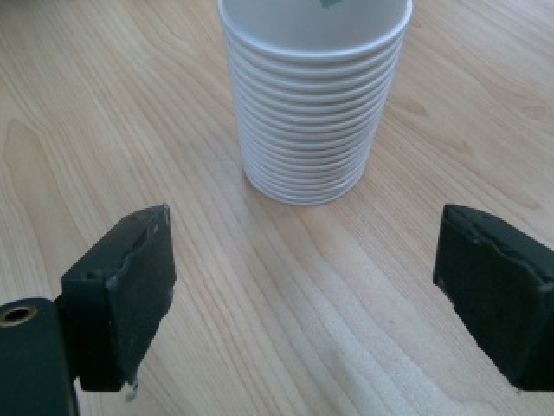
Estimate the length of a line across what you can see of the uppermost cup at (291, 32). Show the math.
Actual size ~ 5.9 cm
Edge pixels: (231, 32), (400, 32)
Size in pixels = 400 - 231 = 169 px
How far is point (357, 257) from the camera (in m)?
0.190
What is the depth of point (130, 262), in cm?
7.1
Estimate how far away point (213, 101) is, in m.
0.248
